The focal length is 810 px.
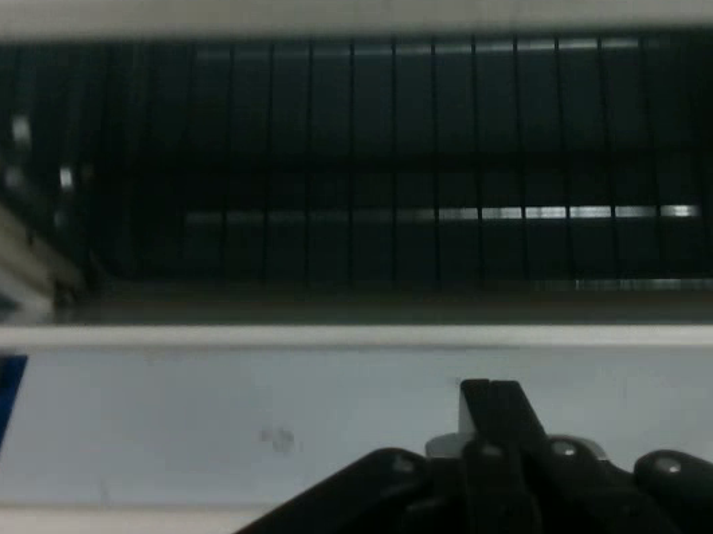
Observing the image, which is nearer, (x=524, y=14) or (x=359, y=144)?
(x=524, y=14)

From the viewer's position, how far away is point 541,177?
0.48m

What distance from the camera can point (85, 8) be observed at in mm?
179

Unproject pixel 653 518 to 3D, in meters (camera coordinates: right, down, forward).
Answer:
(0.040, 0.034, 0.110)

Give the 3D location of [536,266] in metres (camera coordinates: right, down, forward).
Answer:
(0.103, 0.000, 0.464)

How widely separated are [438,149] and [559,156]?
0.07 metres

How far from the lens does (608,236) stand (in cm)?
46.3

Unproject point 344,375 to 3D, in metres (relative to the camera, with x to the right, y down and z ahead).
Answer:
(-0.007, 0.063, 0.468)

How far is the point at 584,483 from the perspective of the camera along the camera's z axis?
0.13 meters

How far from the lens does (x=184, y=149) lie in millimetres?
492

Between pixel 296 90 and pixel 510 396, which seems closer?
pixel 510 396

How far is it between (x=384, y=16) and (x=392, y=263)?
30.1 cm

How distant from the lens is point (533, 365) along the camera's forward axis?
463 millimetres

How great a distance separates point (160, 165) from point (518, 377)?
0.24 metres

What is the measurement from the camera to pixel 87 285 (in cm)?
44.3

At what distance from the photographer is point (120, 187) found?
19.01 inches

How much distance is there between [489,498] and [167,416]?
0.38 meters

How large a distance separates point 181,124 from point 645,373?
308mm

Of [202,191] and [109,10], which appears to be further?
[202,191]

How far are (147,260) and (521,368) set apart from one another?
22.6 centimetres

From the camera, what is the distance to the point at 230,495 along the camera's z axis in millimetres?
450
